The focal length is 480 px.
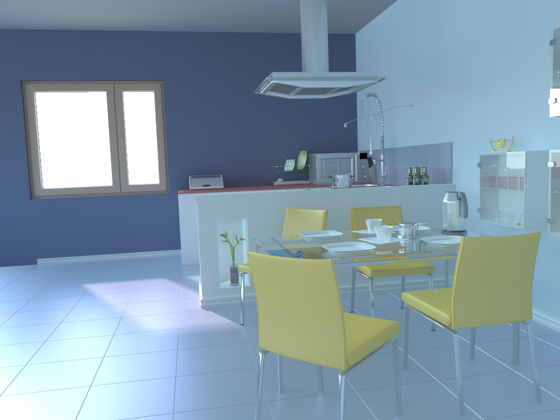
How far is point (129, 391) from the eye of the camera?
2.19m

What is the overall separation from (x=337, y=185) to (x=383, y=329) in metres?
2.06

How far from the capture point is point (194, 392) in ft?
7.06

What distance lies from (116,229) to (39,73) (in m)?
1.85

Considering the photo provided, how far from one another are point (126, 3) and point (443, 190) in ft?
10.6

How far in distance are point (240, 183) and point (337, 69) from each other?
69.6 inches

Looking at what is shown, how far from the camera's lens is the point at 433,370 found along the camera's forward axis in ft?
7.53

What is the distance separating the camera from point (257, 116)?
221 inches

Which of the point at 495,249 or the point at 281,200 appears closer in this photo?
the point at 495,249

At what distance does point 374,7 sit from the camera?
4768 mm

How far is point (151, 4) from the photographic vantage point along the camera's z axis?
4.44 meters

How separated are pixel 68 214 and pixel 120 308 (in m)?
2.25

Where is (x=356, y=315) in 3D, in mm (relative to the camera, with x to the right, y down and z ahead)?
(307, 426, 1952)

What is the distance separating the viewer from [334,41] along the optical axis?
5699mm

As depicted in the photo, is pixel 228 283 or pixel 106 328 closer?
pixel 106 328

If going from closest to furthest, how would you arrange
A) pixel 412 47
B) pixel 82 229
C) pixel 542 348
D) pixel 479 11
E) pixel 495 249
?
1. pixel 495 249
2. pixel 542 348
3. pixel 479 11
4. pixel 412 47
5. pixel 82 229

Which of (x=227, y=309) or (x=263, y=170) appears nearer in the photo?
(x=227, y=309)

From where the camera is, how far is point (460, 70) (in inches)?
142

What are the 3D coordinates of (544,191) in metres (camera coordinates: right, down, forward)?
(1.50, -0.11, 2.76)

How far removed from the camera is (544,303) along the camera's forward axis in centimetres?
285

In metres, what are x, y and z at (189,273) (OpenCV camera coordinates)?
(-0.86, 0.60, 4.60)

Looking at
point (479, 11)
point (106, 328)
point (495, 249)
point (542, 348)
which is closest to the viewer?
point (495, 249)

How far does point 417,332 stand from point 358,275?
2.94 feet
